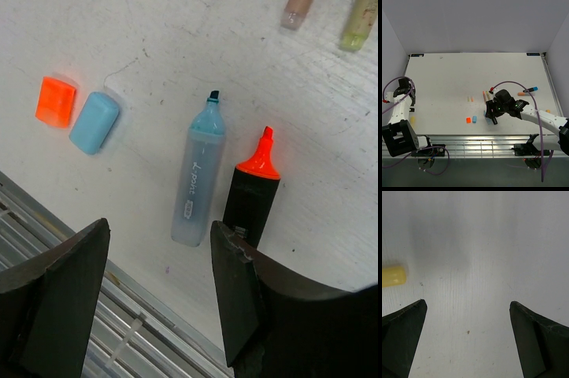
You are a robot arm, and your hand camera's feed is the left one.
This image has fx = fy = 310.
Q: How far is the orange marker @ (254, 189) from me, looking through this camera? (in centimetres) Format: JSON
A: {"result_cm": 18.5}
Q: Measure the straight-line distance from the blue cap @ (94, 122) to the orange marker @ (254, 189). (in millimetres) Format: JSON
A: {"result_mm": 114}
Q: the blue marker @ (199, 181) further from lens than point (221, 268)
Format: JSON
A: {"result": true}
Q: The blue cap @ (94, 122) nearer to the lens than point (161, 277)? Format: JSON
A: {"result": true}
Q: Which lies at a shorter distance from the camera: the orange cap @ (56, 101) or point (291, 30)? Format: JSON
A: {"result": "point (291, 30)"}
